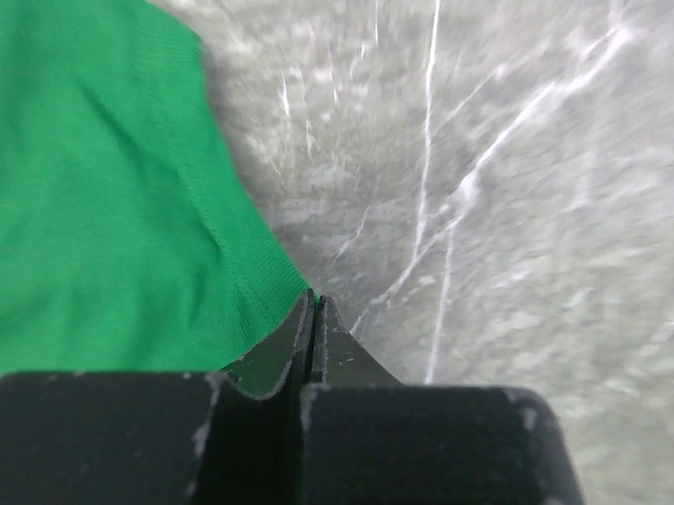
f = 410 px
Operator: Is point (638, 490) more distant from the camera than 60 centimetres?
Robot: No.
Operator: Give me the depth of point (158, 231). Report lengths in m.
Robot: 0.169 metres.
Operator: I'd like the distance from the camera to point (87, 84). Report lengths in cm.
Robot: 15.9 centimetres.
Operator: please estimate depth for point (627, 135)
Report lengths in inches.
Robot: 10.0 inches.
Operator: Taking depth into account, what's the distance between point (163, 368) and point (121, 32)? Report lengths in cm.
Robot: 14.0 centimetres.
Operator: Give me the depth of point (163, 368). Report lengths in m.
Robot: 0.184 metres.
